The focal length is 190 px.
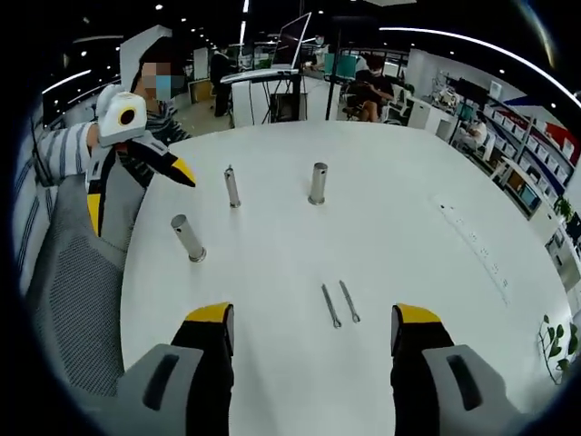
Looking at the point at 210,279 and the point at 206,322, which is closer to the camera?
the point at 206,322

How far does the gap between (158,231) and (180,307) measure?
13.7 cm

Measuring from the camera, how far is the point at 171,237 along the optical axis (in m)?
0.231

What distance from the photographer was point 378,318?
0.178m

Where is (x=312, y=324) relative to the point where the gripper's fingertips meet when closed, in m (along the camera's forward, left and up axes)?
(0.048, -0.007, -0.041)

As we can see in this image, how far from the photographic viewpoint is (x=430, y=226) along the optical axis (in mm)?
282

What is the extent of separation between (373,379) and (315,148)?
0.450m

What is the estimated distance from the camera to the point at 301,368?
0.142m

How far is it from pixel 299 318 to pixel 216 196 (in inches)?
9.05

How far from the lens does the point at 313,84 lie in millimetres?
1659

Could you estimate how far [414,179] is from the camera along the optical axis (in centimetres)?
38.5

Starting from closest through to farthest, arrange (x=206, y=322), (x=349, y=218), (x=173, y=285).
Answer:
(x=206, y=322)
(x=173, y=285)
(x=349, y=218)

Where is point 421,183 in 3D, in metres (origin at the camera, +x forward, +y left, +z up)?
(0.380, -0.278, 0.091)

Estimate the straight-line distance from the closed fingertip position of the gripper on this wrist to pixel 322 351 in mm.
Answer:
70

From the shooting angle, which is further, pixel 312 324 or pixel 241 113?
pixel 241 113

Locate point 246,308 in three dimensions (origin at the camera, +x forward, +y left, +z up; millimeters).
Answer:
(180, 58, -90)

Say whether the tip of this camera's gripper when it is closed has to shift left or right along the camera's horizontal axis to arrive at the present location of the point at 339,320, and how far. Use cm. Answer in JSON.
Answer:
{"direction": "right", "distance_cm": 3.5}

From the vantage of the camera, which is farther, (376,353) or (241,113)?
(241,113)

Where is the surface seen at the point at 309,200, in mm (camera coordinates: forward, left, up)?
(299, -11, 34)

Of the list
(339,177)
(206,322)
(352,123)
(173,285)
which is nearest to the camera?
(206,322)

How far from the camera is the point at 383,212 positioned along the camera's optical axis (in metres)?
0.297

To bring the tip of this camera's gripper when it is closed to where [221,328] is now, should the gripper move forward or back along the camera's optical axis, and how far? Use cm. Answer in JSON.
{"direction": "back", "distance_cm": 5.0}

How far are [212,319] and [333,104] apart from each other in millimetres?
2207

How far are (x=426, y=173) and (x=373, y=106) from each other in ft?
6.163

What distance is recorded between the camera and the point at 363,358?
0.148m

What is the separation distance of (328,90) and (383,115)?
75.3 cm

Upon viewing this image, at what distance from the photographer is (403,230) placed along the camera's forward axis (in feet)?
0.892
